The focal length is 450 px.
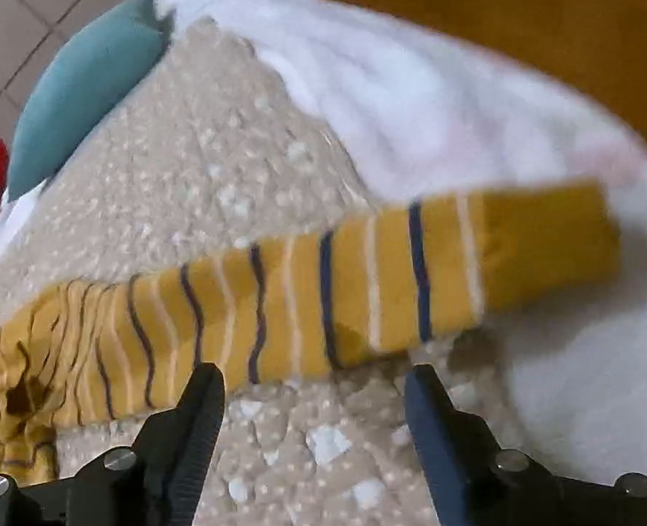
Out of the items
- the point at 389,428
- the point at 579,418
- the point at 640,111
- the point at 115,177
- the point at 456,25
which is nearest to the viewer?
the point at 579,418

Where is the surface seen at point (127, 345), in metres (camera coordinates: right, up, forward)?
(-0.105, -0.045, 0.220)

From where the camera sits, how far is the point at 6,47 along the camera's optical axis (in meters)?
1.490

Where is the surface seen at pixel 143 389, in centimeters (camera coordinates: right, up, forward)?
(-9.7, -6.9, 22.0)

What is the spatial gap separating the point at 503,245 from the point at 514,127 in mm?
103

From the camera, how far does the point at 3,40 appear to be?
4.798 feet

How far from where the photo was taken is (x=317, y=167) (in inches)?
10.28

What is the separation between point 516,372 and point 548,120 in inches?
5.01

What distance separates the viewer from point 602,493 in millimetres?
64

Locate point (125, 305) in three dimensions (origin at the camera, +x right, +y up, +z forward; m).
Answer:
(-0.103, -0.022, 0.215)

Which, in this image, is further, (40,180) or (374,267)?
(40,180)

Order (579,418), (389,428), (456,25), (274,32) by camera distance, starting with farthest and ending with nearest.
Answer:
1. (456,25)
2. (274,32)
3. (389,428)
4. (579,418)

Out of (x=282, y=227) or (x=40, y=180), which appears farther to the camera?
(x=40, y=180)

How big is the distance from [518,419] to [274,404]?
11.0cm

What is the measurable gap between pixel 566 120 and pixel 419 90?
0.093 meters

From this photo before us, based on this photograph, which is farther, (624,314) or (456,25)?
(456,25)

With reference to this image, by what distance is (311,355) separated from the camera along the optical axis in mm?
167

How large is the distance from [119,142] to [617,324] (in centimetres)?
56.5

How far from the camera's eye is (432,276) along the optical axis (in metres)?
0.143

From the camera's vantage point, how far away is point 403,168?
22.4cm

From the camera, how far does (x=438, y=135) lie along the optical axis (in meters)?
0.222

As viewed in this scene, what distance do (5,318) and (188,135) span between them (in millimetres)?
398

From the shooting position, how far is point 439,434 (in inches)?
3.41
